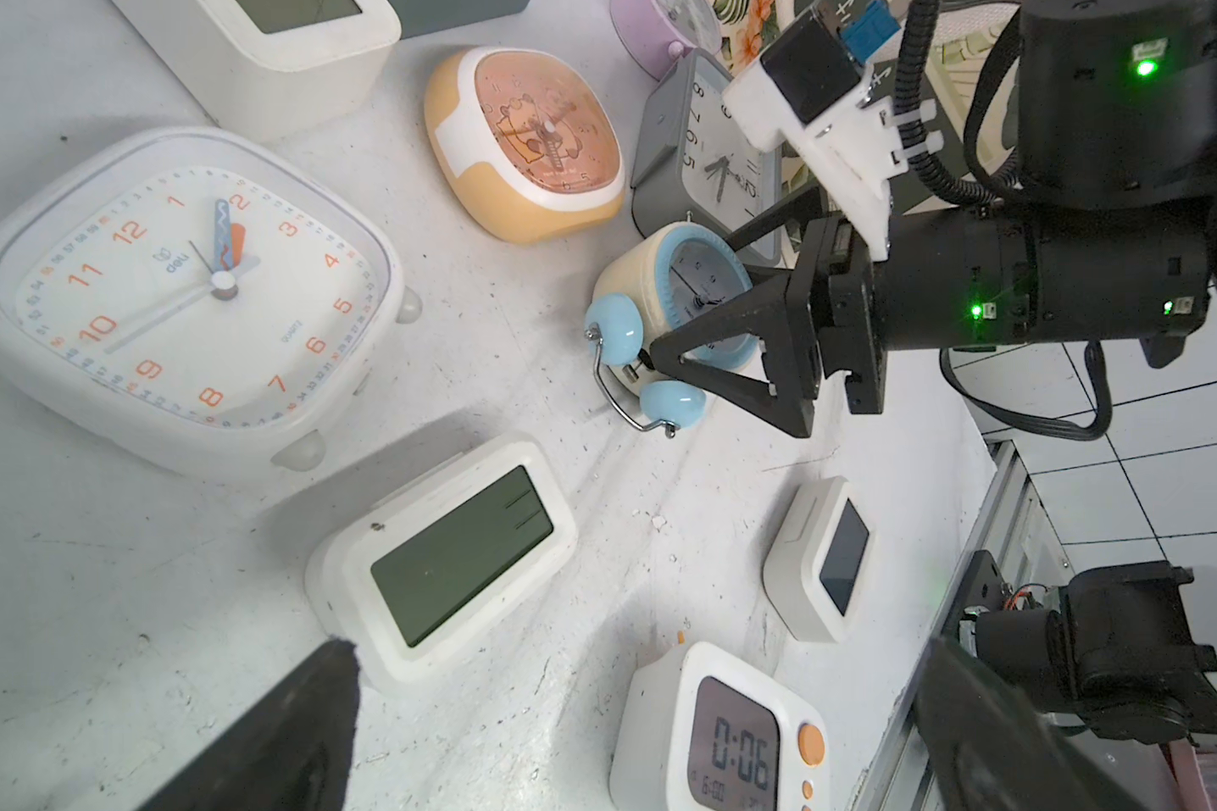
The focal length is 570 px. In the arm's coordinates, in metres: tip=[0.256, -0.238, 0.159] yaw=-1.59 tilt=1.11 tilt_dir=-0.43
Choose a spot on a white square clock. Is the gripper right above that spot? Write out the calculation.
White square clock: at (180, 290)
Spot straight below the gripper: (386, 667)
Offset right in the image ≈ -0.081 m
Offset up in the image ≈ 0.092 m
Image right, in the arm's axes = (cos(yaw), sin(yaw)) = (cos(-1.59), sin(-1.59)) = (-0.019, -1.000)
Image up, in the arm's axes = (-sin(yaw), cos(yaw)) = (1.000, -0.019)
Move = offset right × image right + offset up × image up = -0.081 × (-0.019, -1.000) + 0.092 × (1.000, -0.019) = (0.094, 0.079) m
Goal = tip + move = (0.256, -0.238) + (0.094, 0.079) = (0.350, -0.159) m
Length of the move = √(0.094² + 0.079²) = 0.123 m
Lined up (within 0.02 m)? 0.123 ≥ 0.02, so no
